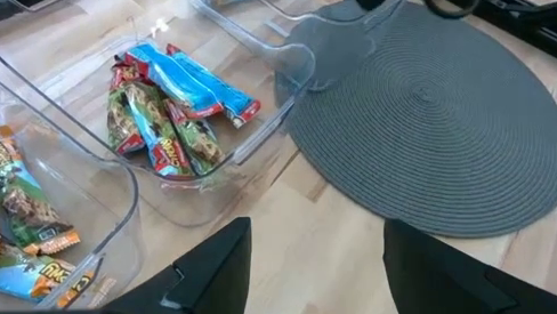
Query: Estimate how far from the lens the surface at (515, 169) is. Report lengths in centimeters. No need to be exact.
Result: 42 centimeters.
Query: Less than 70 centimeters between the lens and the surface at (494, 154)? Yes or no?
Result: Yes.
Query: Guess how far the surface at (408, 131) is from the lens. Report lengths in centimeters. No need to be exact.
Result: 43 centimeters.
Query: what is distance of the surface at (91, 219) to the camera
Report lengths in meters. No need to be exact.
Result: 0.32 meters.
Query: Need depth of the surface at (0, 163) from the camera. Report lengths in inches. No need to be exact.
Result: 12 inches.
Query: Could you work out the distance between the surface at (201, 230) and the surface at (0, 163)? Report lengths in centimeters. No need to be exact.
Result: 18 centimeters.
